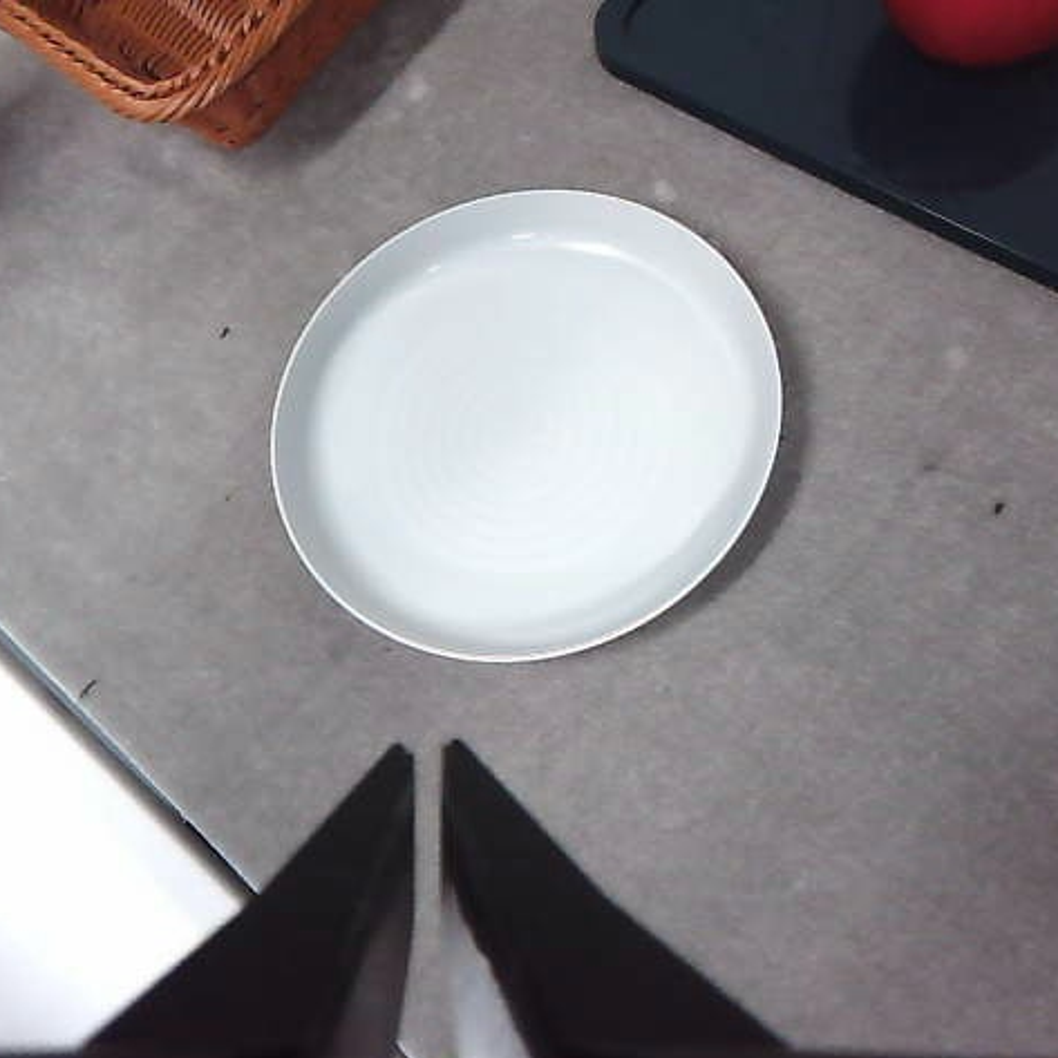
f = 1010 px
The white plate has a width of 18 cm.
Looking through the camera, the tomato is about 34 cm away.
